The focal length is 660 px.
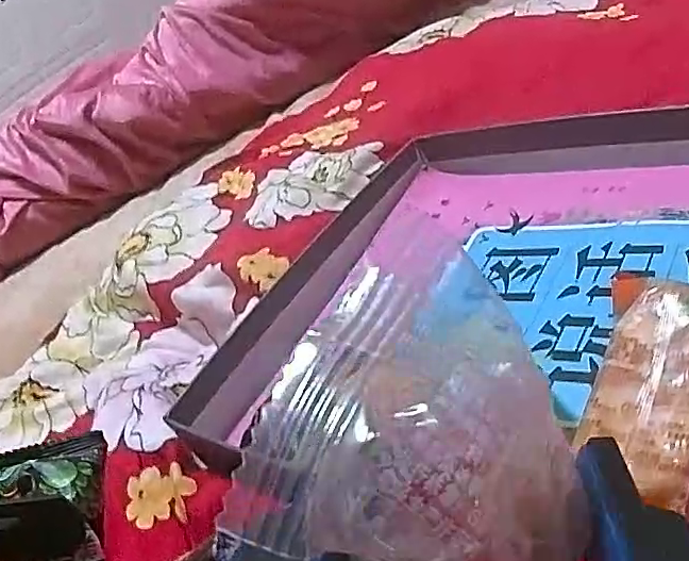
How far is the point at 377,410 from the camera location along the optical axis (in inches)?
3.74

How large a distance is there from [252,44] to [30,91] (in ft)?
6.00

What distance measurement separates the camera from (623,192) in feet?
0.97

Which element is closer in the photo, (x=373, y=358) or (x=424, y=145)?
(x=373, y=358)

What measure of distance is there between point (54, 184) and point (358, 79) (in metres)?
0.42

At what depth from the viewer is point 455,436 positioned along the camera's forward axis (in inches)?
3.74

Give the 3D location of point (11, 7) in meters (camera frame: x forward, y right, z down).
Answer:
(2.119, -1.326, -1.013)

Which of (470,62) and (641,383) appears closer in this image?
(641,383)

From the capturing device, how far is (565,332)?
0.24 metres

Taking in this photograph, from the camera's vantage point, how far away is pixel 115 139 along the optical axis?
77.6cm

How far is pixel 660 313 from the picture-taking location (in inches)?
7.39

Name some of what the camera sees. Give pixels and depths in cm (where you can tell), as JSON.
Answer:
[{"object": "clear plastic snack bag", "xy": [418, 448]}, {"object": "pink duvet", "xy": [227, 44], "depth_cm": 79.1}]

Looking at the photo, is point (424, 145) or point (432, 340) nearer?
point (432, 340)

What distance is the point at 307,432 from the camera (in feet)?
0.32

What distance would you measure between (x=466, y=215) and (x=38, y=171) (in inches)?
25.93

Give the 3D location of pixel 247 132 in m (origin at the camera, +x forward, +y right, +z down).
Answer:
(0.796, -0.125, -0.182)

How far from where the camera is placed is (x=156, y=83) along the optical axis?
2.558 feet

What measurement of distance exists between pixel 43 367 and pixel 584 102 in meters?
0.42
